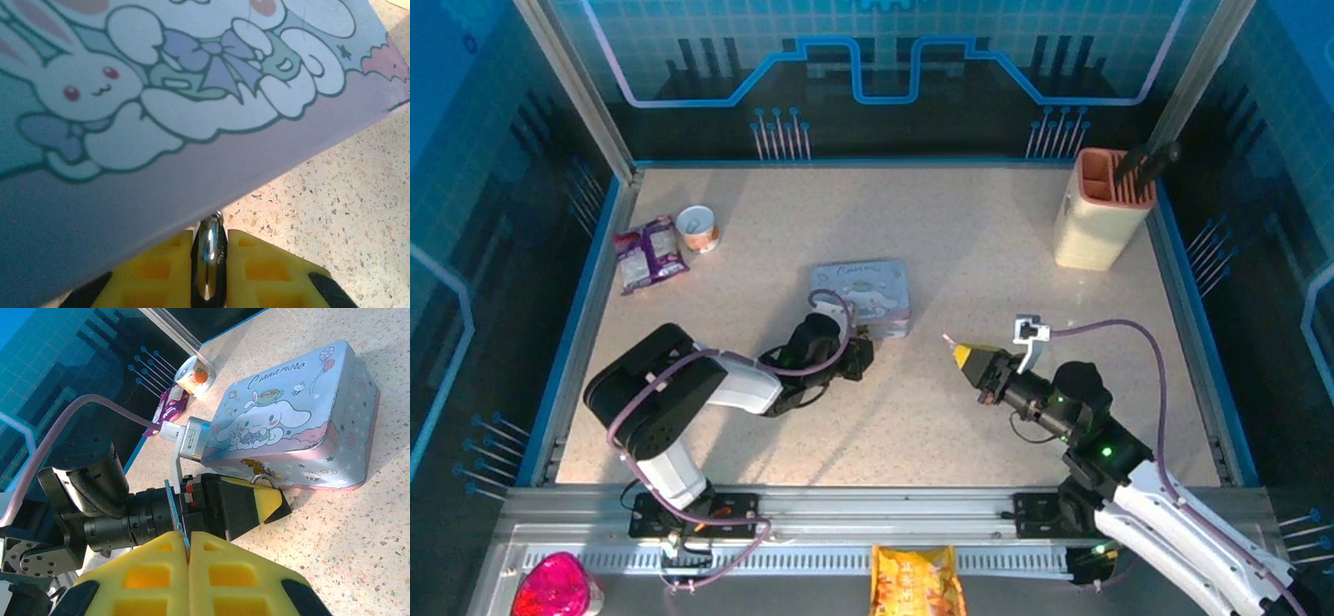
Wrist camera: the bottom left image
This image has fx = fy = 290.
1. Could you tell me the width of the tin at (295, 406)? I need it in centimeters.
About 18.1 centimeters.
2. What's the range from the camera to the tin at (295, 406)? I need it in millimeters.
I'd estimate 281 millimeters.
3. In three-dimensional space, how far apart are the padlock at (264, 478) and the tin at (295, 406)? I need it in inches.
Approximately 3.1 inches.
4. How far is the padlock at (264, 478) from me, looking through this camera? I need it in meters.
Somewhere near 0.303 meters.
